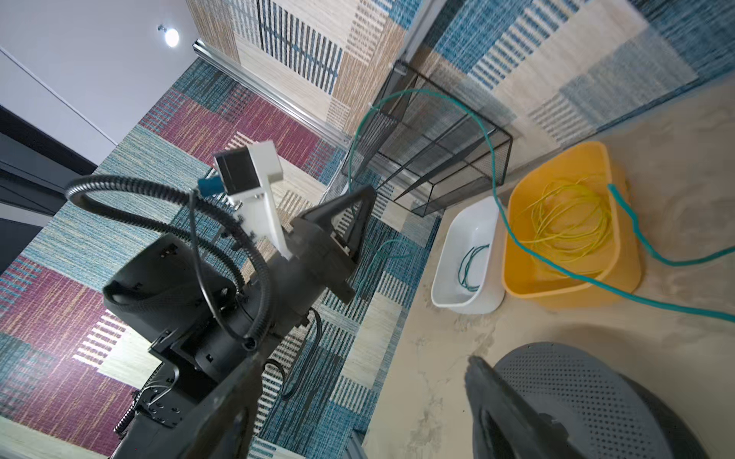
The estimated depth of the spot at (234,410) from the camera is 7.7 cm.
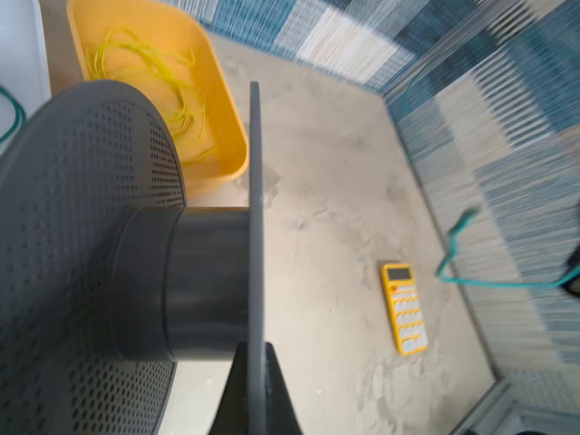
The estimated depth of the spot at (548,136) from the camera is 58.2 cm.
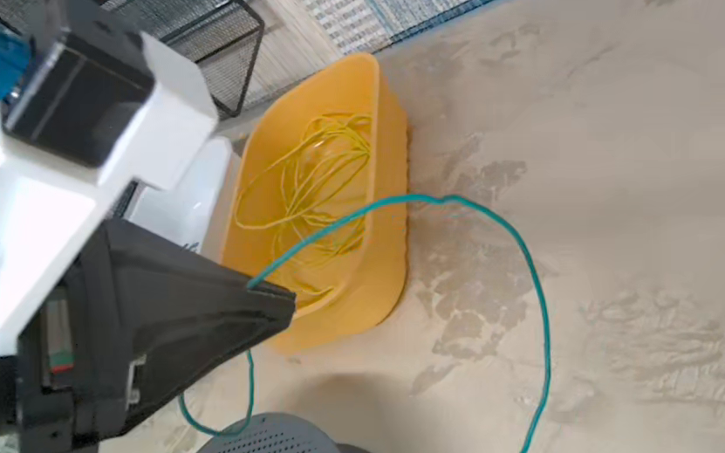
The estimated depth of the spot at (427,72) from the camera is 56.0 cm.
